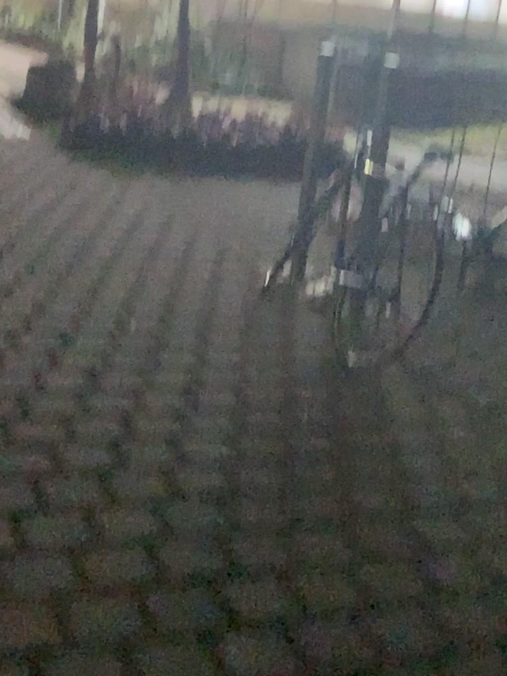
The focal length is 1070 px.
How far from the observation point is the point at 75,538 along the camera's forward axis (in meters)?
2.81

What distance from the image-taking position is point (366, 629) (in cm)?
264

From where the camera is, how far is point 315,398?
13.3ft

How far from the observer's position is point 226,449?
3504 millimetres

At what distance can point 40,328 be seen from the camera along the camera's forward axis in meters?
4.34

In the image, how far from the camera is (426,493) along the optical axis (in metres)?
3.40

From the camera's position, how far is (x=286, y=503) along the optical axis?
3.19 metres

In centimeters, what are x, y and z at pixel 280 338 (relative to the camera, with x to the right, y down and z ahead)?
(12, 0, 473)

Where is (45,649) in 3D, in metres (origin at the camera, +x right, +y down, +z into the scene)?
(-0.45, 0.67, 2.36)

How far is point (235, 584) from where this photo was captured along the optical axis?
2731 millimetres

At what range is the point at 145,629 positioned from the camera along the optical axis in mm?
2488
